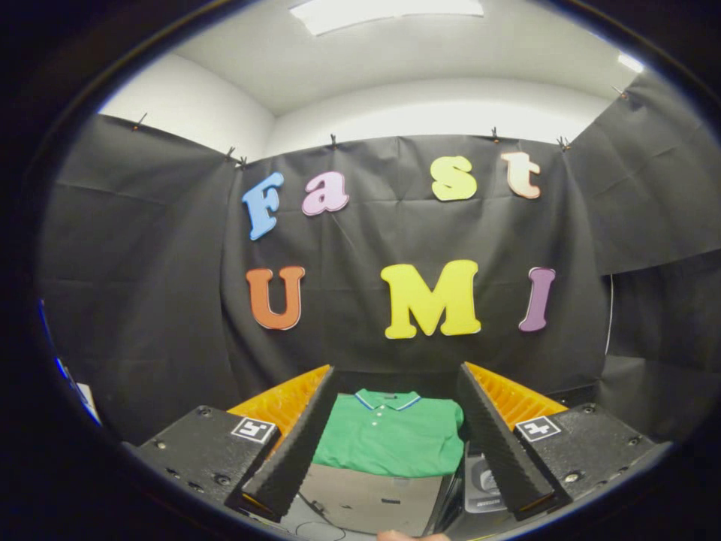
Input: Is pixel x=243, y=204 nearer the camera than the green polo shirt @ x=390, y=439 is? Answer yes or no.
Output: No
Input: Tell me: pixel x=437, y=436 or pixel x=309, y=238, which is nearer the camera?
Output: pixel x=437, y=436
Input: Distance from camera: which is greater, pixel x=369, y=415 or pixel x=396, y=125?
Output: pixel x=396, y=125
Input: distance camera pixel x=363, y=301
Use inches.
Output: 34.3
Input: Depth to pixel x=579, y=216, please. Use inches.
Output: 27.3
